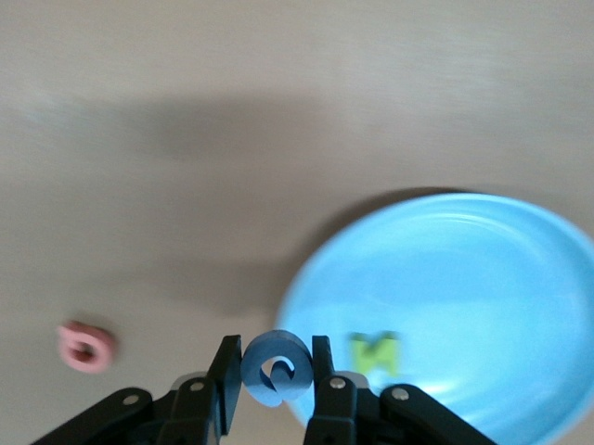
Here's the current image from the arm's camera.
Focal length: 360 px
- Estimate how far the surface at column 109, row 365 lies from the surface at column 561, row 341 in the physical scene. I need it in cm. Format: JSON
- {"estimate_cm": 30.5}
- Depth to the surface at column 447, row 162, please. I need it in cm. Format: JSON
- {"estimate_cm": 20.3}
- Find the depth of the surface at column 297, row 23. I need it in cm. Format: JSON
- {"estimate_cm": 18.4}
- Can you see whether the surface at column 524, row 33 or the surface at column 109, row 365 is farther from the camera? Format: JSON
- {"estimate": "surface at column 109, row 365"}
